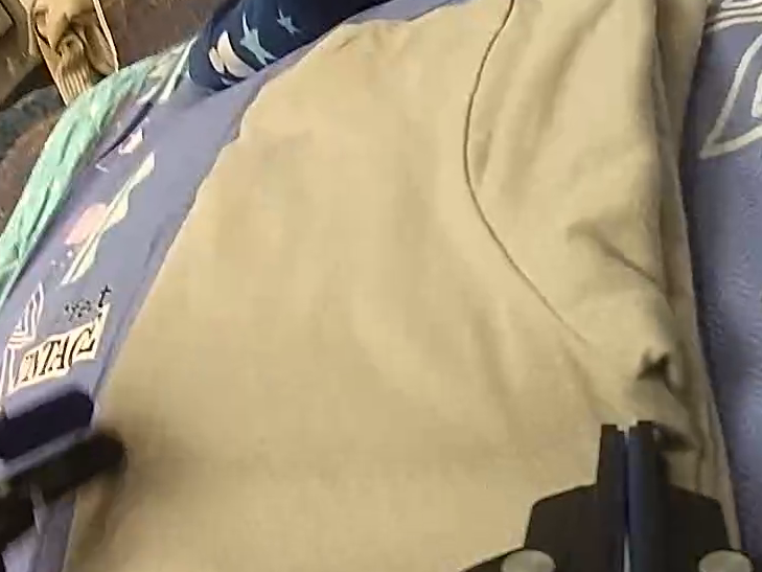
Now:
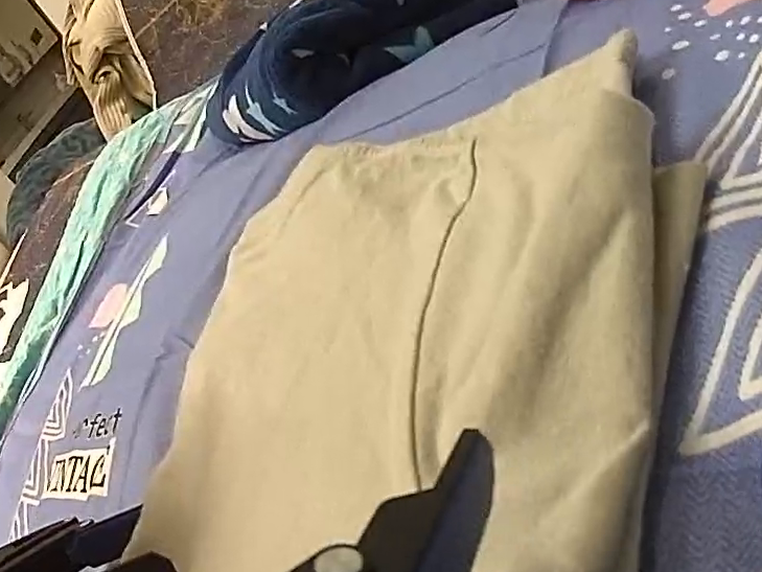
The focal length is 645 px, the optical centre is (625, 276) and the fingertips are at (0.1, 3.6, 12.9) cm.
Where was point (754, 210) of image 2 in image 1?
[749, 19]
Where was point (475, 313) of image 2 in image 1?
[520, 93]
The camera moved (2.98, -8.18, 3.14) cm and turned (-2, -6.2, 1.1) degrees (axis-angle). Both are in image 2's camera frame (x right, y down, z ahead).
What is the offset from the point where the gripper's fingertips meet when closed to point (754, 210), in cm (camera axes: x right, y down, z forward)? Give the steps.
Same point in image 1: (749, 19)
Lens distortion: too large to triangulate
Estimated depth ≈ 17.2 cm
Right of the camera = (x - centre x) · depth / focal length = (754 - 625) · 17.2 / 645 = 3.4 cm
Down from the camera = (y - centre y) · depth / focal length = (210 - 276) · 17.2 / 645 = -1.8 cm
From the fingertips = (right, down, depth) - fingertips = (3.4, -1.8, 17.2) - (0.1, 3.6, 12.9) = (3.3, -5.4, 4.3) cm
Between the fingers? no
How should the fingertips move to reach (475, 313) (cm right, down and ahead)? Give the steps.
Same point in image 1: (520, 93)
Lens distortion: small
Without the rotation = (520, 93) rotated by (2, 6.2, -1.1) degrees = (586, 72)
Parallax in y = 72 - 313 = -241 px
Pixels from centre = 72 - 276 = -204 px
Depth = (focal length · move down - pixels from centre · move ahead) / parallax = (645 · (-8.18) - (-204) · 3.14) / (-241) = (-5276.1 - (-640.56)) / (-241) = -4635.54 / (-241) = 19.2 cm
Right of the camera = (x - centre x) · depth / focal length = (475 - 625) · 19.2 / 645 = -4.5 cm
Down from the camera = (y - centre y) · depth / focal length = (313 - 276) · 19.2 / 645 = 1.1 cm
From the fingertips = (right, down, depth) - fingertips = (-4.5, 1.1, 19.2) - (0.1, 3.6, 12.9) = (-4.6, -2.5, 6.3) cm
Between the fingers? no
